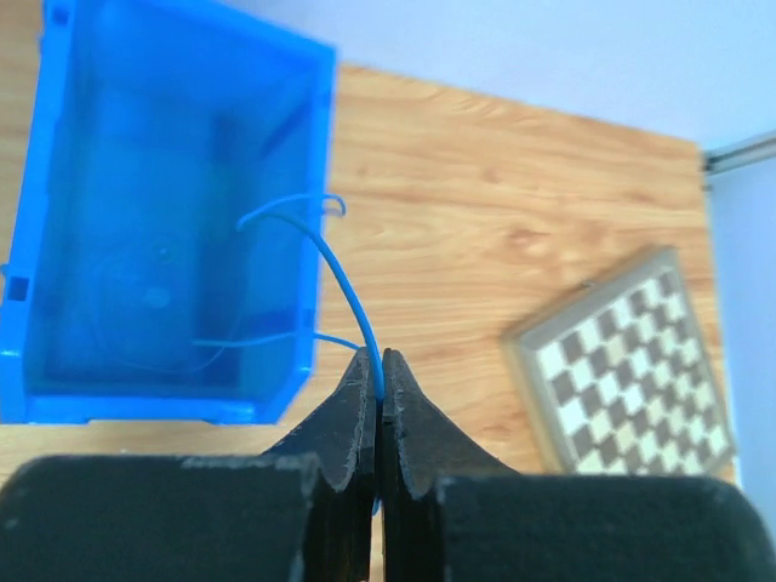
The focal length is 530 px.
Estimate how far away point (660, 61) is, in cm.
49.9
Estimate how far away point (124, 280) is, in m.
0.354
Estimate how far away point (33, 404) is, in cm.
27.7
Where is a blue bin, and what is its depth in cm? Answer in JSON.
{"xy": [180, 136], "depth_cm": 38.1}
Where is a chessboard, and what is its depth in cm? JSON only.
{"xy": [611, 363], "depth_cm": 56.1}
